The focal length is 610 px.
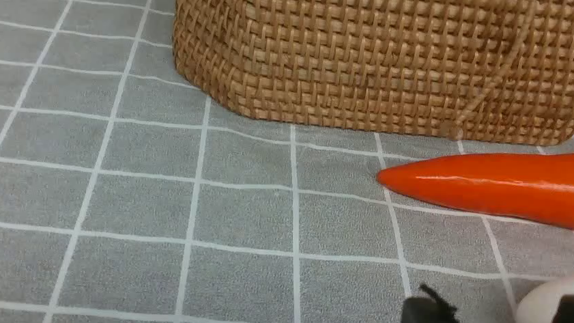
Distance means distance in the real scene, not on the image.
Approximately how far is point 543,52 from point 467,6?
5.2cm

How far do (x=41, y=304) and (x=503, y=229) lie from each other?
0.221 meters

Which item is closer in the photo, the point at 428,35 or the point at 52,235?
the point at 52,235

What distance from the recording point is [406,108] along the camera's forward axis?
13.99 inches

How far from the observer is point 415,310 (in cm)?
10.7

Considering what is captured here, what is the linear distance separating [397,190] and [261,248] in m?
0.087

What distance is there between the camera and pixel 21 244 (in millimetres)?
250

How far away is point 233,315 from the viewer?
0.244 m

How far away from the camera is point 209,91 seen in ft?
1.169

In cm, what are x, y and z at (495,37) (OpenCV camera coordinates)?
(10.8, -6.4, 33.1)

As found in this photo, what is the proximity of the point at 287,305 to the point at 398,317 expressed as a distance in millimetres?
48

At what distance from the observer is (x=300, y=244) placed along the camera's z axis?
28.0cm

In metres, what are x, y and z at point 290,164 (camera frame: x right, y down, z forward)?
(0.002, 0.002, 0.322)

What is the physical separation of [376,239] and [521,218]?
0.085 m

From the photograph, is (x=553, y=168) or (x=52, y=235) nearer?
(x=52, y=235)

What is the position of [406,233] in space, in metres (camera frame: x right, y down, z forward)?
(0.057, 0.035, 0.299)

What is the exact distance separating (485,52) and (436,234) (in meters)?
0.104

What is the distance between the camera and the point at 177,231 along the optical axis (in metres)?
0.271

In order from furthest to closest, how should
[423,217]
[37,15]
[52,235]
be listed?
[37,15] → [423,217] → [52,235]

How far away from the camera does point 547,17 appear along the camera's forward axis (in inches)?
12.76

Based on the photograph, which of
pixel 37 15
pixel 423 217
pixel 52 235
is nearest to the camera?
pixel 52 235

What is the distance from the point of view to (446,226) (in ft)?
1.015
